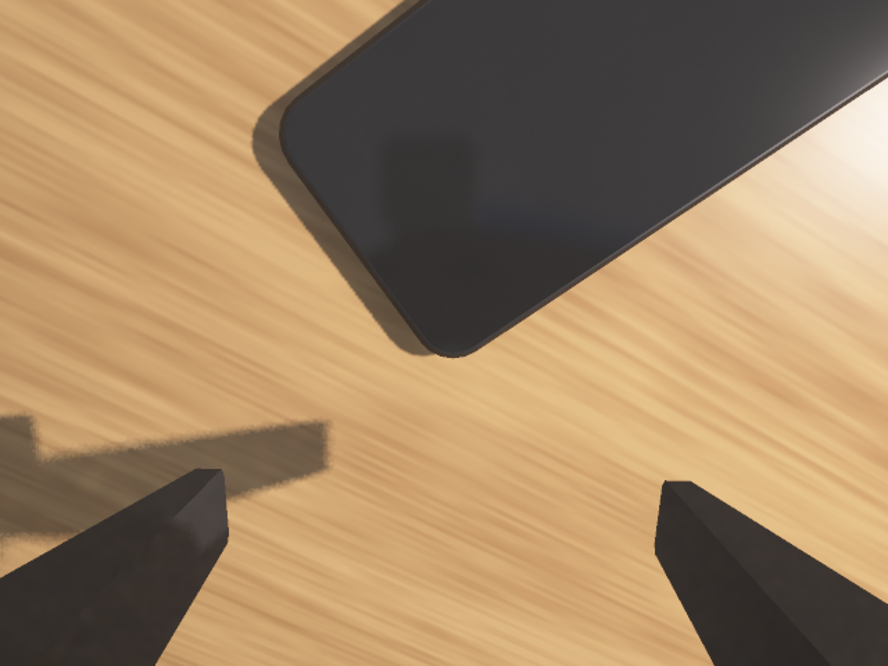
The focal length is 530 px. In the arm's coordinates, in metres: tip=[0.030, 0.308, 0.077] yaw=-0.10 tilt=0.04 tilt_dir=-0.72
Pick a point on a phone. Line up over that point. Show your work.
Phone: pixel (557, 136)
Going straight down, the gripper lands at: (437, 390)
Gap right in the image ≈ 0.026 m
Gap up in the image ≈ 0.065 m
Image right, in the arm's axes = (cos(yaw), sin(yaw)) = (cos(-0.10), sin(-0.10)) = (0.995, -0.100)
Image up, in the arm's axes = (-sin(yaw), cos(yaw)) = (0.100, 0.995)
Move = gap right × image right + gap up × image up = 0.026 × (0.995, -0.100) + 0.065 × (0.100, 0.995) = (0.032, 0.062) m
Goal = tip + move = (0.030, 0.308) + (0.032, 0.062) = (0.062, 0.370) m
Length of the move = √(0.032² + 0.062²) = 0.070 m
Lined up before moving (within 0.02 m)? 0.070 ≥ 0.02, so no
